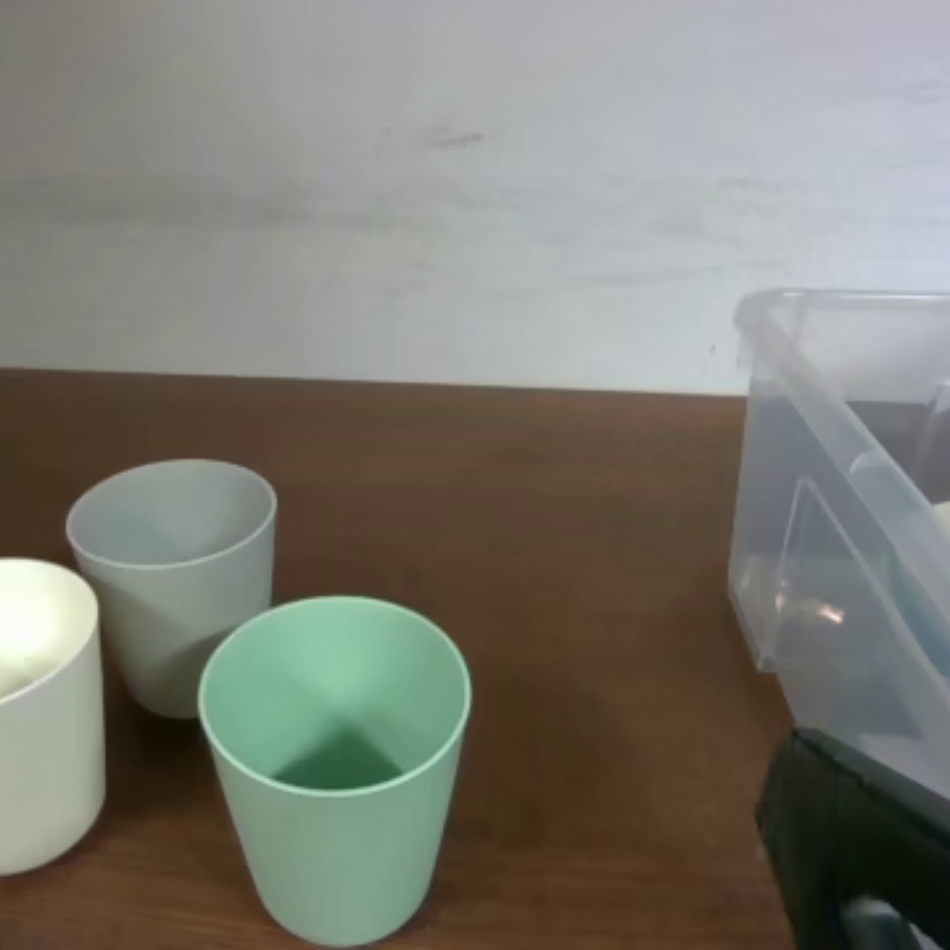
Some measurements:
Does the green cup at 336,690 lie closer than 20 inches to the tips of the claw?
yes

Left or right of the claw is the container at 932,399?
right

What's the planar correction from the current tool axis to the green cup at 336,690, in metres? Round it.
0.01 to the left and 0.12 down

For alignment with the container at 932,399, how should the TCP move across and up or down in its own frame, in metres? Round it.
0.25 to the right and 0.06 down

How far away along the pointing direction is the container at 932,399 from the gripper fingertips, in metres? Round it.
0.28

